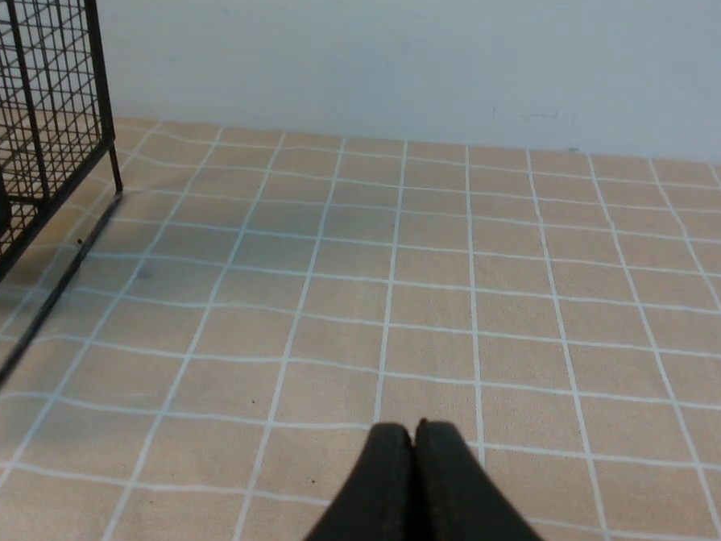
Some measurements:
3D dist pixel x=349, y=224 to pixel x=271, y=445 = 20 centimeters
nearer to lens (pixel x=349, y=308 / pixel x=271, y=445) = pixel x=271, y=445
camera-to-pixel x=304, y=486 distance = 31 centimeters
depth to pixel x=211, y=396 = 35 centimeters
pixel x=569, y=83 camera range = 56 centimeters
